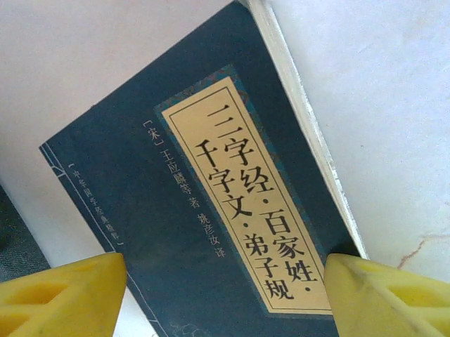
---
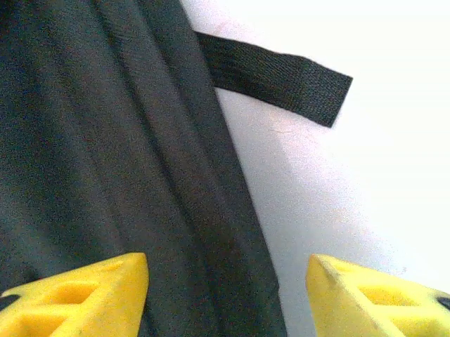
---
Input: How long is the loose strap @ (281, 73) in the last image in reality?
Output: At full length, the loose strap @ (281, 73) in the last image measures close to 8.0 centimetres.
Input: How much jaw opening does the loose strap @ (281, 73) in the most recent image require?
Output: The real width of the loose strap @ (281, 73) in the most recent image is roughly 2.5 centimetres.
